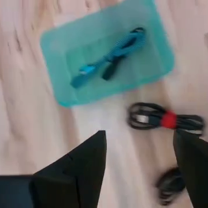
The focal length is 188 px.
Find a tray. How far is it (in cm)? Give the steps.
Pixel: (61, 95)
Edge pixels: (48, 70), (165, 32)
Span in the image = sqrt((165 - 48)^2 + (70 - 32)^2) = 123 px
Physical span ≈ 22.9 cm
Distance from the camera = focal length * physical span / span in the image = 188 * 22.9 / 123 = 35.0 cm
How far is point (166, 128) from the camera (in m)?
0.324
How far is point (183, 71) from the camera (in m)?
0.327
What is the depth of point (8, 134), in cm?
35.7
